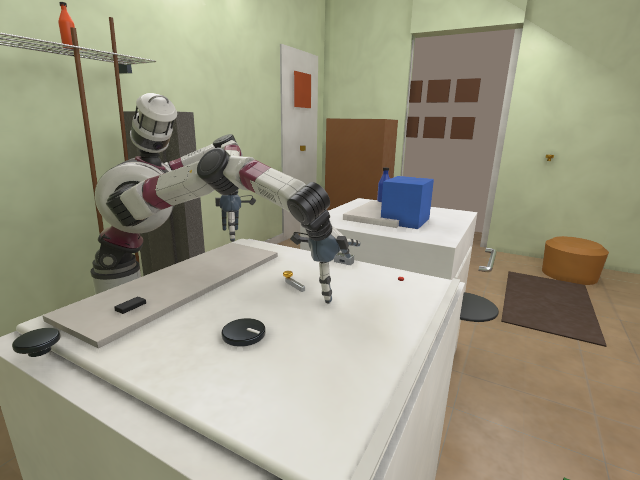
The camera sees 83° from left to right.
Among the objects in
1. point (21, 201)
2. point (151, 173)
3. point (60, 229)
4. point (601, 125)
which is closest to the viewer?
point (151, 173)

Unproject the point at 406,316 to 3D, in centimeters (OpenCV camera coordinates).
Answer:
(20.1, 17.8, 84.6)

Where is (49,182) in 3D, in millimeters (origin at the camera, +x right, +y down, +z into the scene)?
(-1514, -322, 2035)

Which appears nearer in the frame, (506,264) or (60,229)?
(60,229)

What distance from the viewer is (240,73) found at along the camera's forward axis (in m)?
3.198

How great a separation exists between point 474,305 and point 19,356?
67.54 inches

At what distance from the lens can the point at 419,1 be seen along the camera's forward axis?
12.099 ft

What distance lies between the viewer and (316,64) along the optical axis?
4219mm

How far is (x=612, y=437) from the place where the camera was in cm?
161.5

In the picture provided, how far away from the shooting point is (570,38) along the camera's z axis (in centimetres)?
324.5

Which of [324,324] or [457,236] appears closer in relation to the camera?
[324,324]

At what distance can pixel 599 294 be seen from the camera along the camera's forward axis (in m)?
3.009

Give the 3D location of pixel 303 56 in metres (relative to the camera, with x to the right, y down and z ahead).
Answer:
(-0.180, -2.000, 3.963)

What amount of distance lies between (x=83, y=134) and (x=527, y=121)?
374.7 centimetres

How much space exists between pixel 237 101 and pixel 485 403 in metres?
2.927

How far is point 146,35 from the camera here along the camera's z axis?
239.0 centimetres

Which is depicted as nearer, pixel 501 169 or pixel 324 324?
pixel 324 324

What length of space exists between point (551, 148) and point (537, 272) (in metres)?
1.211

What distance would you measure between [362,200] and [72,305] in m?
1.668

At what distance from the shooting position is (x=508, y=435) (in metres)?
1.615

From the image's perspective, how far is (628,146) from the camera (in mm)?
3245

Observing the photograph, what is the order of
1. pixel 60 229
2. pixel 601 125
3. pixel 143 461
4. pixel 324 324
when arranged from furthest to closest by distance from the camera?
pixel 601 125 → pixel 60 229 → pixel 324 324 → pixel 143 461

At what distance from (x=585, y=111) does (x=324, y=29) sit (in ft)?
9.431
